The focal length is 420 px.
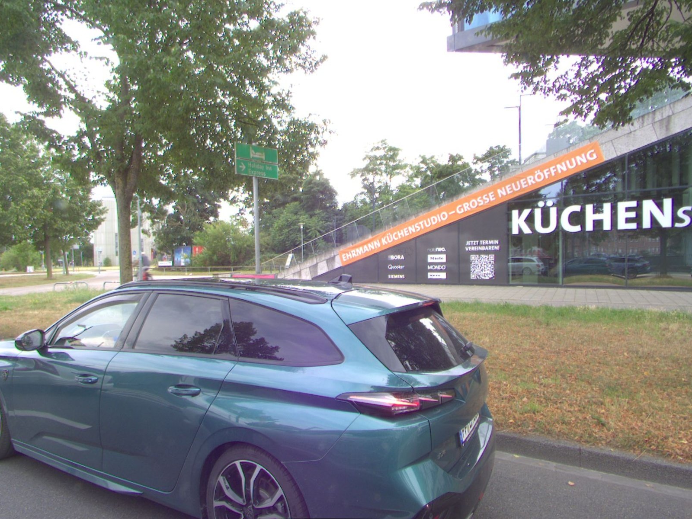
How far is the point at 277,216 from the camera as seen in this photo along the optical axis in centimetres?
5798

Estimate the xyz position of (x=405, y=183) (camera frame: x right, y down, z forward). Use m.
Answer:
(7.17, -8.94, 52.35)

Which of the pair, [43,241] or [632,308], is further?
[43,241]

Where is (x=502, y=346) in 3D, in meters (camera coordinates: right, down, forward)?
(2.47, 1.33, 6.85)

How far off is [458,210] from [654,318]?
1025 centimetres

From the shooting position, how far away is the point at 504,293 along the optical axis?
15616 millimetres

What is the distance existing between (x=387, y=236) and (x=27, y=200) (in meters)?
23.6

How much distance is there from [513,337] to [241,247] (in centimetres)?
4902

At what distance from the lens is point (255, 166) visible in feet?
19.0

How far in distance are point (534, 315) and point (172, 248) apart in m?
56.3

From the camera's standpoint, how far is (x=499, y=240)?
17903 mm

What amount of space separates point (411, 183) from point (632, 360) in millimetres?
50183

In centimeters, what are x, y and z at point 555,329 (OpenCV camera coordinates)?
(400, 128, 830)

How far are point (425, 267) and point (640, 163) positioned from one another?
14943 millimetres

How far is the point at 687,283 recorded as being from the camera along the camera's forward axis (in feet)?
48.3

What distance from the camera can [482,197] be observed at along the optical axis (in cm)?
1825

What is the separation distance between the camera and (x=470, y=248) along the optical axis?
18.6m

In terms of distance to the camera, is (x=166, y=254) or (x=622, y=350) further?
(x=166, y=254)

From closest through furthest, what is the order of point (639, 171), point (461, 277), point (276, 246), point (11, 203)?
point (461, 277)
point (639, 171)
point (11, 203)
point (276, 246)

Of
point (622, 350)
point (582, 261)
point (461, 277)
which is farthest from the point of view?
point (461, 277)

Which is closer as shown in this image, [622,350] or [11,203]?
[622,350]

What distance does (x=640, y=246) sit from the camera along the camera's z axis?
15409mm

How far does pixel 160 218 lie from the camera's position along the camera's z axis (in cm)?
6098
